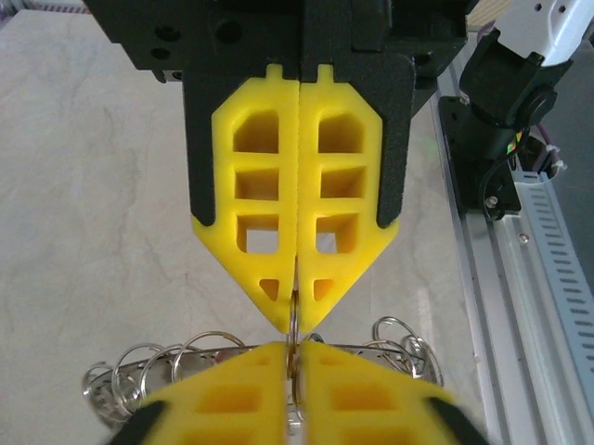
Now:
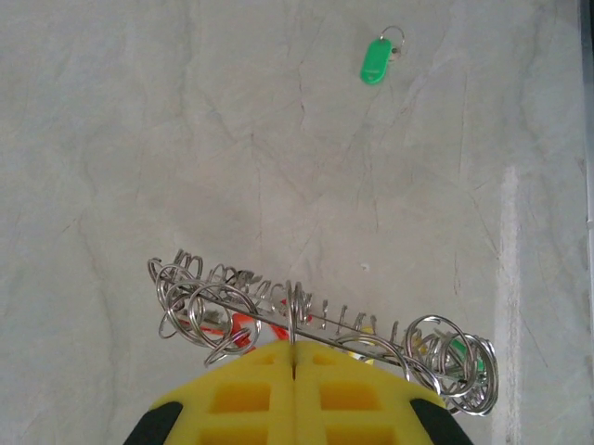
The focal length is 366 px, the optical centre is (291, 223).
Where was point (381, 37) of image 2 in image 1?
hidden
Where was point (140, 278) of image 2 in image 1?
[49, 430]
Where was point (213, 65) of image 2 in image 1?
[155, 209]
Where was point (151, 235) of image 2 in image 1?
[70, 377]
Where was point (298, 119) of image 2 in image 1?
hidden
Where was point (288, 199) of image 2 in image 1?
[218, 338]
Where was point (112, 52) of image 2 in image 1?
[56, 190]
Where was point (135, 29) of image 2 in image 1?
[82, 171]
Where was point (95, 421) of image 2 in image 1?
out of view
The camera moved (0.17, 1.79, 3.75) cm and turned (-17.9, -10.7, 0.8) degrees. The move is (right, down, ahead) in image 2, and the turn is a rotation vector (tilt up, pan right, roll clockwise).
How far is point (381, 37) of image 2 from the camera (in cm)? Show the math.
Same point in image 1: hidden, so can't triangulate
Estimated depth ≈ 35.0 cm
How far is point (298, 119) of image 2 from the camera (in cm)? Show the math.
Same point in image 1: hidden, so can't triangulate
Estimated depth ≈ 34.1 cm
